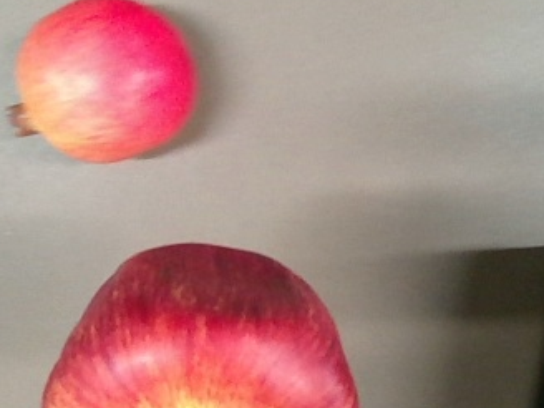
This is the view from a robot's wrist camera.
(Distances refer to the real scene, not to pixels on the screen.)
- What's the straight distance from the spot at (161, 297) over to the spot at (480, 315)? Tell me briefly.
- Straight line: 26.1 cm.
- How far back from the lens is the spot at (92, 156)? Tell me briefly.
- 28.3 cm from the camera.
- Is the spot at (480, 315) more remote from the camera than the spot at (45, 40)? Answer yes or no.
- Yes
